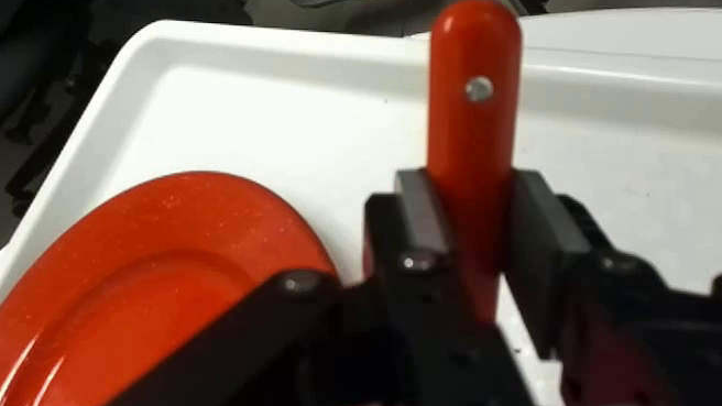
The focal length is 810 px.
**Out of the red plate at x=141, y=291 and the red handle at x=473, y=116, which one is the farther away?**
the red plate

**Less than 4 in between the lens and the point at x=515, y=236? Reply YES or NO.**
NO

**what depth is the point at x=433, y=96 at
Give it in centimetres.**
15.5 cm

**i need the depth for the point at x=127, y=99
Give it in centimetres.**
45.8 cm

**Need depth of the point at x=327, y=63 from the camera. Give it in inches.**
14.6 in

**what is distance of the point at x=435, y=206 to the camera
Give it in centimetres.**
15.2 cm

